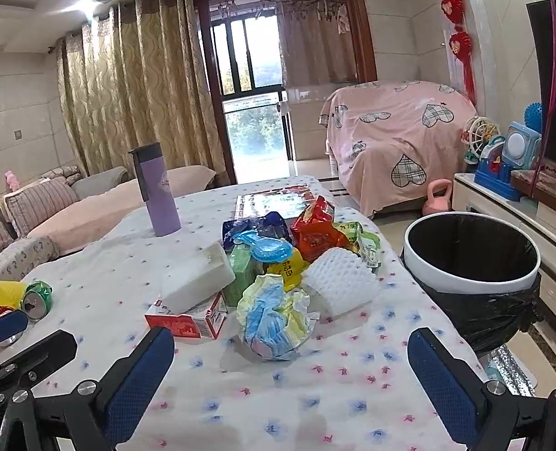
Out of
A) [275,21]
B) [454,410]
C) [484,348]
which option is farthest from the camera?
[275,21]

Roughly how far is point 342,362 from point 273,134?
150.25 inches

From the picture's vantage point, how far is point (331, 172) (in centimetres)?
302.4

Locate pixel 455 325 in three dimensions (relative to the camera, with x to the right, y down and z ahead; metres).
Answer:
(0.194, 0.107, 0.245)

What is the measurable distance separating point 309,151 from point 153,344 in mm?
3817

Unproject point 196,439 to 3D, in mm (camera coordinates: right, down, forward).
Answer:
(-66, 164, 163)

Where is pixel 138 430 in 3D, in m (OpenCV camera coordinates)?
(-0.122, 0.171, 0.168)

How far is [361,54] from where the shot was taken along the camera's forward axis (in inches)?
80.37

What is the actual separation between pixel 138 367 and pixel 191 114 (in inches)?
95.37

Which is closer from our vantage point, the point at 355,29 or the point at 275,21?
the point at 355,29

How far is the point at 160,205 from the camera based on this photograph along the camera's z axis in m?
0.542

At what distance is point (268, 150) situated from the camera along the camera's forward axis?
385.0 centimetres

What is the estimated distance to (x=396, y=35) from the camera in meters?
1.891

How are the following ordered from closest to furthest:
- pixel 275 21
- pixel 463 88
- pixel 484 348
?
pixel 484 348 → pixel 463 88 → pixel 275 21

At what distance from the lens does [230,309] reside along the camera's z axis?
315mm

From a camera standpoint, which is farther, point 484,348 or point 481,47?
point 481,47

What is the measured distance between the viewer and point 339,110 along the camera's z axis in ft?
6.433

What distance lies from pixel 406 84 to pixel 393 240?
123.3 cm

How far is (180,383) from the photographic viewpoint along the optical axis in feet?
0.718

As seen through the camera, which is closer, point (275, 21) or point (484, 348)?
point (484, 348)

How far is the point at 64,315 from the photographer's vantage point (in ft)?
1.105

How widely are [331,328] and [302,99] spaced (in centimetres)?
364.1

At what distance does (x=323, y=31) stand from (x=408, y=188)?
2.688 meters
